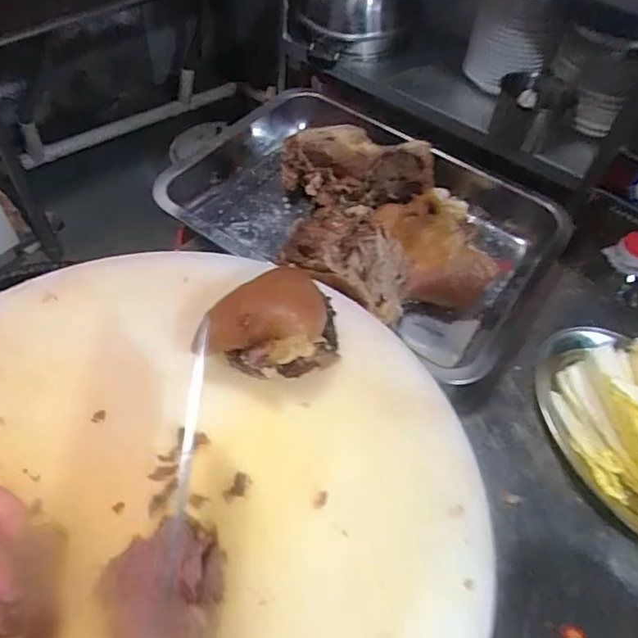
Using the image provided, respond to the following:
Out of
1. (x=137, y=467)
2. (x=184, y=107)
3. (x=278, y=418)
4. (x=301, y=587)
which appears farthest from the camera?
(x=184, y=107)

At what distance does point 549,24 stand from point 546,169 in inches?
13.60

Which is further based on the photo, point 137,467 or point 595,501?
point 595,501

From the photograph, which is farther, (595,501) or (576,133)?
(576,133)

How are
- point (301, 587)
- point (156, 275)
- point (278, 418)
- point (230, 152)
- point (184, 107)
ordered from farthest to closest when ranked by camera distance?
point (184, 107), point (230, 152), point (156, 275), point (278, 418), point (301, 587)

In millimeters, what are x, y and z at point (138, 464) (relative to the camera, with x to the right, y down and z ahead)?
(-106, 85, 297)

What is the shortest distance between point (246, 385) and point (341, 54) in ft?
4.915

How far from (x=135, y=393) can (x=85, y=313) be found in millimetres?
80

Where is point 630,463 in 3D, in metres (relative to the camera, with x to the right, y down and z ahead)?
(0.236, 0.110, 0.391)

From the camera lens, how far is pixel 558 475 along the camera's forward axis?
1.341ft

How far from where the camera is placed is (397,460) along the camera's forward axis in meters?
0.312

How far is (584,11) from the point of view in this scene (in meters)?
1.199

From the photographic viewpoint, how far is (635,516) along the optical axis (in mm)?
382

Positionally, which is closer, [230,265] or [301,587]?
[301,587]

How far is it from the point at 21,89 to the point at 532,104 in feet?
5.558

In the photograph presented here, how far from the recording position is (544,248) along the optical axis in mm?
529

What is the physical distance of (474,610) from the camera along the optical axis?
0.872ft

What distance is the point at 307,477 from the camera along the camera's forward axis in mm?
303

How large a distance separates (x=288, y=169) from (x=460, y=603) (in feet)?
1.445

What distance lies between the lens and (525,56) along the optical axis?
1364 millimetres

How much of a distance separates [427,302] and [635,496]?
22.6 centimetres

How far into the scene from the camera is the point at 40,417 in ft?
1.019

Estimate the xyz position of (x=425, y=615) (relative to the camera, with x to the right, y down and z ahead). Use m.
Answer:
(0.055, 0.154, 0.263)
